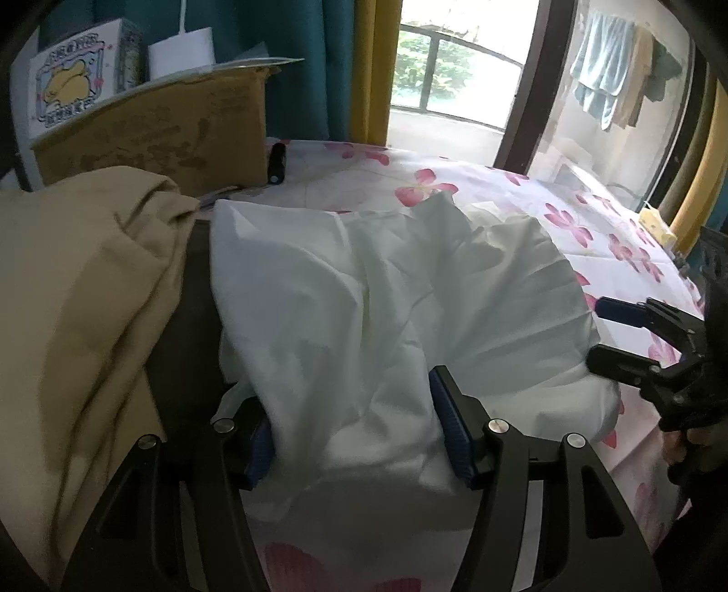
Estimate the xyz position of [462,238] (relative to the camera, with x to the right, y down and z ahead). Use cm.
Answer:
(5.7, -3.3, 14.8)

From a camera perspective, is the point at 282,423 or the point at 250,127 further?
the point at 250,127

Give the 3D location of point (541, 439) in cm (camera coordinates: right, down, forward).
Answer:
(5.9, 4.6, 6.8)

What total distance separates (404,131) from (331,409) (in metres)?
1.93

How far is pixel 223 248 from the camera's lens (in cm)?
11.7

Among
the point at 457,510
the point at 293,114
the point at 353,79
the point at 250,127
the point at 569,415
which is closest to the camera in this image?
the point at 457,510

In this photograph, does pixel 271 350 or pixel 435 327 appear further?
pixel 435 327

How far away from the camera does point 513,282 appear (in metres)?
0.14

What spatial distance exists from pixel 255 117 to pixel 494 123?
225.1 centimetres

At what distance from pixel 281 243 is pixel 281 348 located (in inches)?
1.86

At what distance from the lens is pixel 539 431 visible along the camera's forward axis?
96 millimetres

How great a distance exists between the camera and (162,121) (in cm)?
16.4

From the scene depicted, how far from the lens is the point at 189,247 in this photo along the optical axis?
0.12 metres

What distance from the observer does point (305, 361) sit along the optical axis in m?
0.10

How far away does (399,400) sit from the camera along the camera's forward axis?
0.09 metres

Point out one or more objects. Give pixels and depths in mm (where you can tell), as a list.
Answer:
- dark garment (187,328): 100 mm
- crumpled white garment (364,292): 116 mm
- cardboard box (159,137): 175 mm
- flower-print bed sheet (501,196): 345 mm
- cartoon-printed white box (64,91)

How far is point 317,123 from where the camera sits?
33.1 centimetres

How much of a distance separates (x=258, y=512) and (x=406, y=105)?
206.9cm
